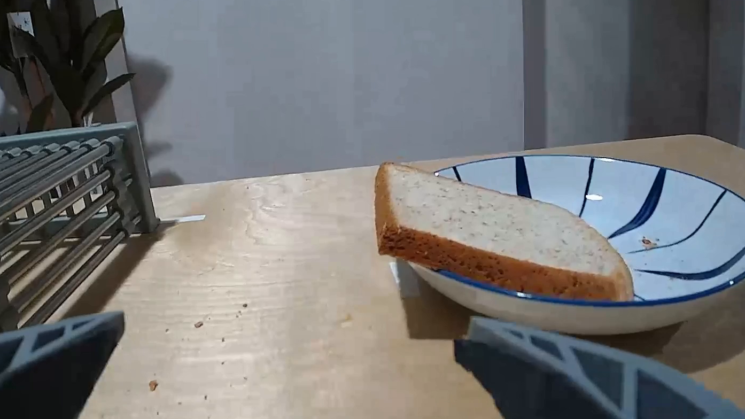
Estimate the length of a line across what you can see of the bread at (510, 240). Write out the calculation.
Real span ≈ 12.5 cm
Edges: (375, 205), (629, 272)
Span in the image = √((629 - 375)² + (272 - 205)²) = 263 px
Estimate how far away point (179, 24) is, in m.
1.743
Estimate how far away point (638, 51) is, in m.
1.711
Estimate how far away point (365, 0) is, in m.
1.527
